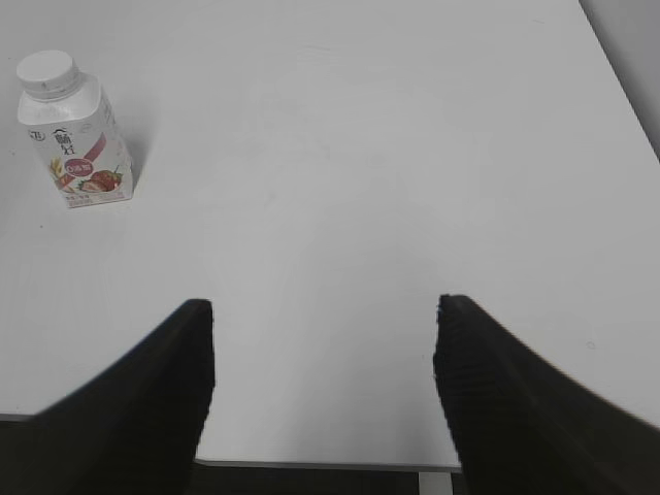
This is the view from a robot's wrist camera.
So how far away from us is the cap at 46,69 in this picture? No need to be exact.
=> From where the picture was taken, the cap at 46,69 is about 35 cm away.
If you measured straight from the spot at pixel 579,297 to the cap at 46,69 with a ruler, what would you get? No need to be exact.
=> distance from the spot at pixel 579,297 to the cap at 46,69 is roughly 42 cm
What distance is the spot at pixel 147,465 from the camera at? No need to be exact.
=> The camera sees the spot at pixel 147,465 at a depth of 8 cm.
